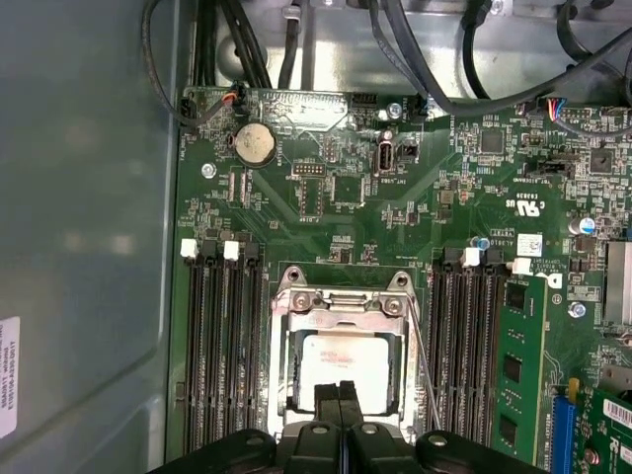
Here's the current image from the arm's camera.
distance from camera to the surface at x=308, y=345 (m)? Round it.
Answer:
0.19 m
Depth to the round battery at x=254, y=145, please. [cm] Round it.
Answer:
20 cm
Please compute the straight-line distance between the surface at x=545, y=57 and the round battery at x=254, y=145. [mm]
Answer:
169 mm
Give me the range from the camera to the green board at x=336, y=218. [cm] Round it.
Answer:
20 cm
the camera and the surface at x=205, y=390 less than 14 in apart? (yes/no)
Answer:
yes
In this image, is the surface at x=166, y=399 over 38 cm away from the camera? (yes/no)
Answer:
no
